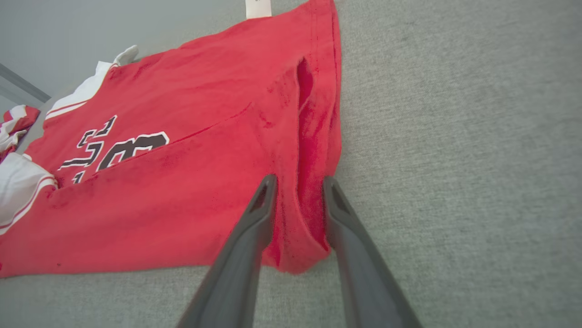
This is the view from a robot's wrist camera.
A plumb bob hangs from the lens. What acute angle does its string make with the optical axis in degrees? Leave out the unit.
34
